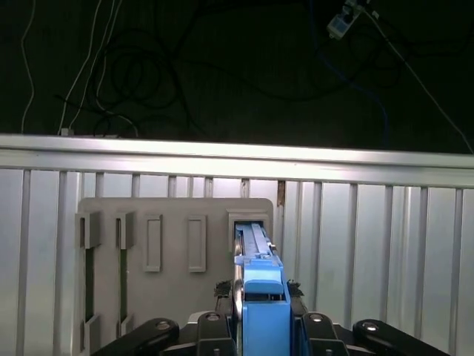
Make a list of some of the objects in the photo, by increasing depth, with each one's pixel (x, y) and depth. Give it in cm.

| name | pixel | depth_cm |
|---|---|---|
| gray plastic panel | [150, 258] | 30.3 |
| white power strip | [341, 23] | 114.2 |
| black cable | [139, 62] | 115.8 |
| white cable | [113, 14] | 115.9 |
| black cable | [310, 97] | 116.8 |
| black cable | [381, 57] | 116.8 |
| blue cable | [372, 96] | 117.2 |

